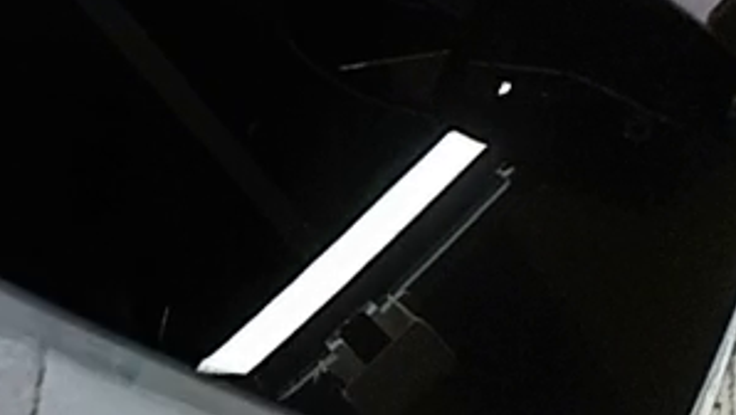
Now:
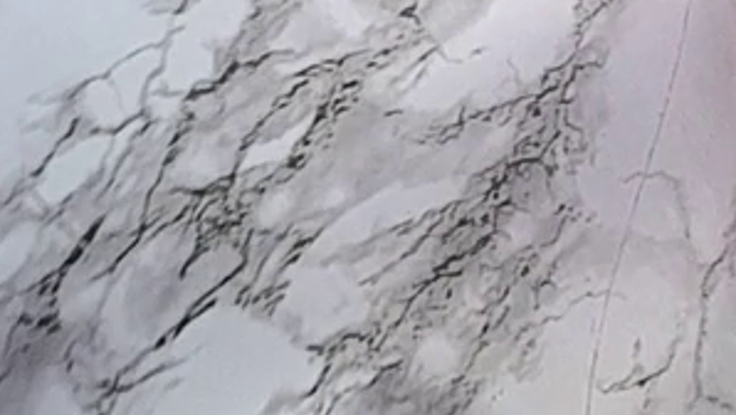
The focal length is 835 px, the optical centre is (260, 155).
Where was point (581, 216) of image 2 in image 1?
out of view
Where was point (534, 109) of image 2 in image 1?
out of view
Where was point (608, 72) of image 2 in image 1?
out of view
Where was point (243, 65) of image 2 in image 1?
out of view
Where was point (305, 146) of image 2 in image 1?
out of view
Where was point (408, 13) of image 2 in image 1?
out of view
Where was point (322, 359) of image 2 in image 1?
out of view
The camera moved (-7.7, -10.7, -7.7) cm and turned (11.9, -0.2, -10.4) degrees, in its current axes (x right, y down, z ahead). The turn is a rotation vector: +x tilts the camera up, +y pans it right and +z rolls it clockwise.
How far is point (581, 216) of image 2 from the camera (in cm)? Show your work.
Match in image 1: out of view, so can't triangulate
Estimated depth: about 21.7 cm
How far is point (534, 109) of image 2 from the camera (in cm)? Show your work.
Match in image 1: out of view, so can't triangulate
Estimated depth: about 22.2 cm
